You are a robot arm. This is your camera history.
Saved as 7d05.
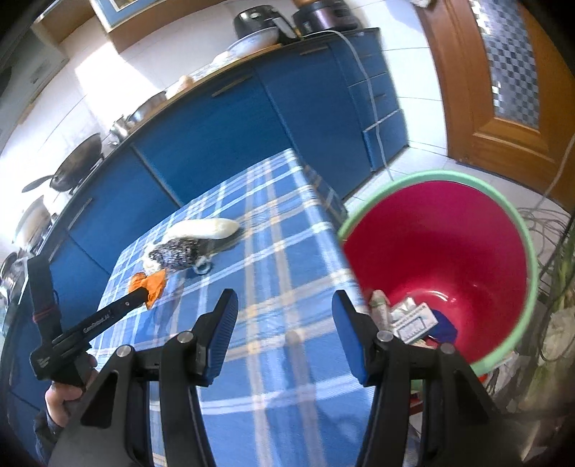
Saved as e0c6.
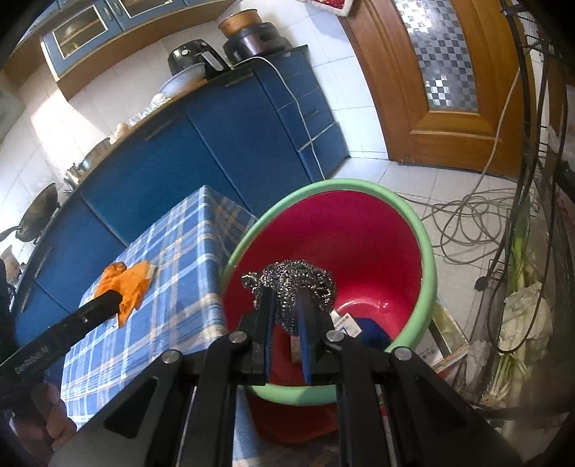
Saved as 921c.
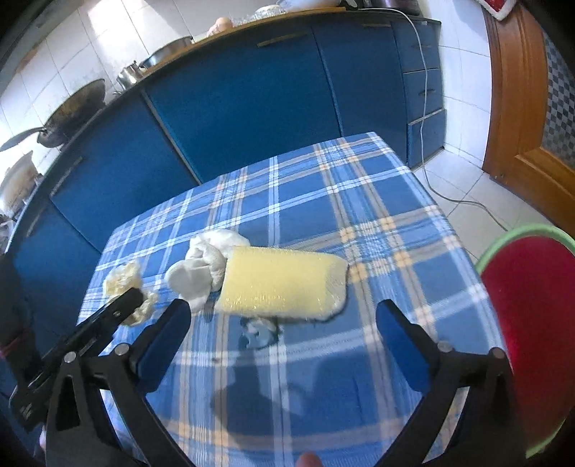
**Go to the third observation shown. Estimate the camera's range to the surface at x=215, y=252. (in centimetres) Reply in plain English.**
The depth of the surface at x=215, y=252 is 17.4 centimetres.

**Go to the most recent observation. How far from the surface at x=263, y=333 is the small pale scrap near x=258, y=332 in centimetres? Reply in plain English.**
The small pale scrap near x=258, y=332 and the surface at x=263, y=333 sit about 0.4 centimetres from each other.

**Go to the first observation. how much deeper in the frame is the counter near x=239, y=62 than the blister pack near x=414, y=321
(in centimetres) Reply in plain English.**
The front-to-back separation from the blister pack near x=414, y=321 back to the counter near x=239, y=62 is 24.1 centimetres.

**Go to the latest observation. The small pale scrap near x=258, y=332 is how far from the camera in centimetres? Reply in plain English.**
Relative to the camera, the small pale scrap near x=258, y=332 sits at a depth of 14.3 centimetres.

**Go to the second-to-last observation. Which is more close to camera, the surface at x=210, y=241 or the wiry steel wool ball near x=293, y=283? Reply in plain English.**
In the depth comparison of the surface at x=210, y=241 and the wiry steel wool ball near x=293, y=283, the closer one is the wiry steel wool ball near x=293, y=283.

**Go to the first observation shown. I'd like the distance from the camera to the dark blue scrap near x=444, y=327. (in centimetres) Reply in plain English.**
The estimated depth of the dark blue scrap near x=444, y=327 from the camera is 27.8 centimetres.

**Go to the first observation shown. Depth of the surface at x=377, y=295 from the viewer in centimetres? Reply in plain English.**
The surface at x=377, y=295 is at a depth of 33.6 centimetres.

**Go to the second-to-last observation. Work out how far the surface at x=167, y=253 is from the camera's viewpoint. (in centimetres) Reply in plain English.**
The distance from the camera to the surface at x=167, y=253 is 31.1 centimetres.

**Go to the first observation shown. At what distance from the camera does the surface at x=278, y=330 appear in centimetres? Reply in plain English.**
The surface at x=278, y=330 appears at a camera distance of 17.0 centimetres.

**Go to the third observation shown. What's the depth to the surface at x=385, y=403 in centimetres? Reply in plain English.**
The range from the camera to the surface at x=385, y=403 is 9.4 centimetres.

